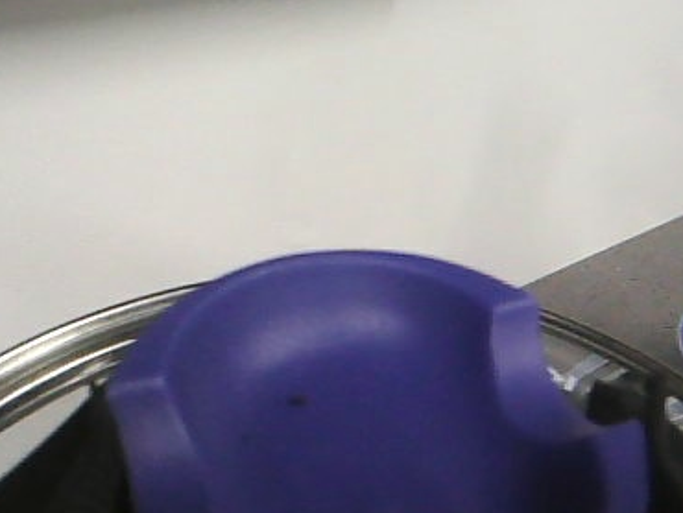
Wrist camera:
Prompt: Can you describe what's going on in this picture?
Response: A smooth, blue-purple object with raised, curved edges fills the lower middle of this close-up view. Behind it is a curved, shiny metal rim, with dark shapes at the lower corners. A plain whitish surface takes up most of the background, and a grey-brown surface shows on the right.

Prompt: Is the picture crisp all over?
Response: No, it looks rather soft and grainy, with little fine detail.

Prompt: what is distance between the blue knob located at (377, 451) and the spot at pixel (528, 211)
Response: The distance is about 56.2 centimeters.

Prompt: What distance separates the blue knob located at (377, 451) from the camera?
Response: I'd estimate 11.2 centimeters.

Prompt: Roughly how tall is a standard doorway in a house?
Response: A standard interior doorway is about 2 metres tall.

Prompt: Is the spot at pixel (414, 104) less than 30 centimeters out from the lens? True or false?
Response: false

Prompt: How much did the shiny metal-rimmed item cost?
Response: The photo can't tell me what it cost.

Prompt: Looking at this photo, is the spot at pixel (285, 117) or the spot at pixel (532, 233) farther from where the picture was taken?
Response: The more distant is the spot at pixel (532, 233).

